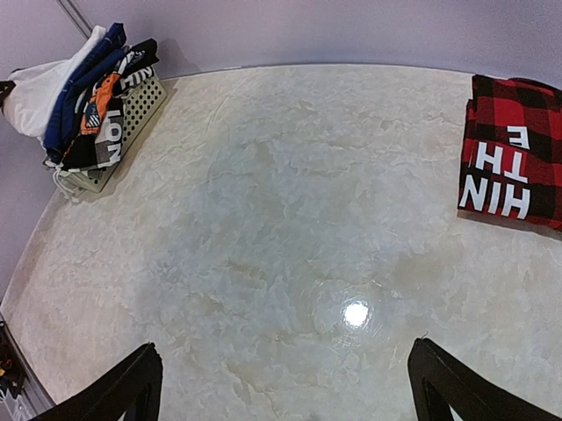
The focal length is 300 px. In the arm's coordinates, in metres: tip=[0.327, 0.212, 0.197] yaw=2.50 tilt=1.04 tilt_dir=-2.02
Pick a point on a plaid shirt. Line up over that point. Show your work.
Plaid shirt: at (512, 145)
Where the gripper would land: (350, 370)
Offset right in the image ≈ 0.217 m
Offset up in the image ≈ 0.187 m
Image right, in the arm's axes = (cos(yaw), sin(yaw)) = (cos(2.50), sin(2.50)) = (-0.801, 0.598)
Image up, in the arm's axes = (-sin(yaw), cos(yaw)) = (-0.598, -0.801)
Move = offset right × image right + offset up × image up = 0.217 × (-0.801, 0.598) + 0.187 × (-0.598, -0.801) = (-0.286, -0.020) m
Target = tip + move = (0.327, 0.212) + (-0.286, -0.020) = (0.041, 0.192) m
Length of the move = √((-0.286)² + (-0.020)²) = 0.287 m
Lined up to begin with (within 0.02 m)? 0.287 ≥ 0.02, so no
